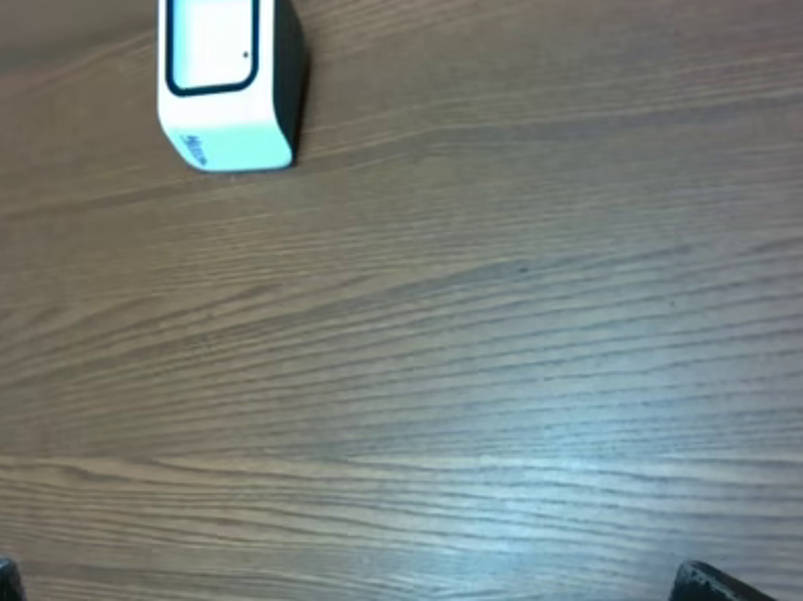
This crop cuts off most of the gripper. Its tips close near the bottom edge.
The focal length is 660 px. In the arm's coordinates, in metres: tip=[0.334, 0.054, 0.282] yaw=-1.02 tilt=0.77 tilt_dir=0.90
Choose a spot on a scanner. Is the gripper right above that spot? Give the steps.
Scanner: at (225, 72)
Where the gripper would land: (509, 559)
Offset right in the picture ≈ -0.159 m
Offset up in the picture ≈ 0.308 m
Picture right, in the arm's axes = (cos(yaw), sin(yaw)) = (cos(-1.02), sin(-1.02)) = (0.523, -0.852)
Picture up, in the arm's axes = (-sin(yaw), cos(yaw)) = (0.852, 0.523)
Move = offset right × picture right + offset up × picture up = -0.159 × (0.523, -0.852) + 0.308 × (0.852, 0.523) = (0.179, 0.297) m
Target = tip + move = (0.334, 0.054) + (0.179, 0.297) = (0.513, 0.351) m
Distance to move = √(0.179² + 0.297²) = 0.347 m
Lined up (within 0.02 m)? 0.347 ≥ 0.02, so no
